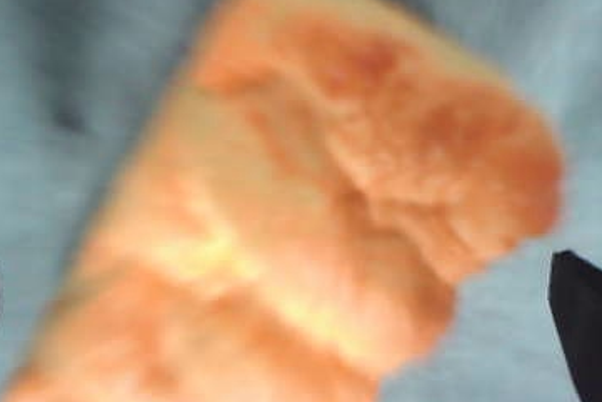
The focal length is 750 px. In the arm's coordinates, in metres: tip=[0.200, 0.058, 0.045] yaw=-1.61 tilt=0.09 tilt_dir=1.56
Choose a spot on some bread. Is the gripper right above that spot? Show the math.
Bread: pixel (334, 165)
Where the gripper would land: (277, 278)
Offset right in the picture ~ 0.008 m
Offset up in the picture ~ 0.023 m
Picture right, in the arm's axes = (cos(yaw), sin(yaw)) = (cos(-1.61), sin(-1.61)) = (-0.039, -0.999)
Picture up, in the arm's axes = (-sin(yaw), cos(yaw)) = (0.999, -0.039)
Move = offset right * picture right + offset up * picture up = 0.008 * (-0.039, -0.999) + 0.023 * (0.999, -0.039) = (0.023, -0.009) m
Goal = tip + move = (0.200, 0.058) + (0.023, -0.009) = (0.223, 0.049) m
Distance to move = sqrt(0.023**2 + (-0.009)**2) = 0.025 m
Lined up (within 0.02 m)? 0.025 >= 0.02, so no
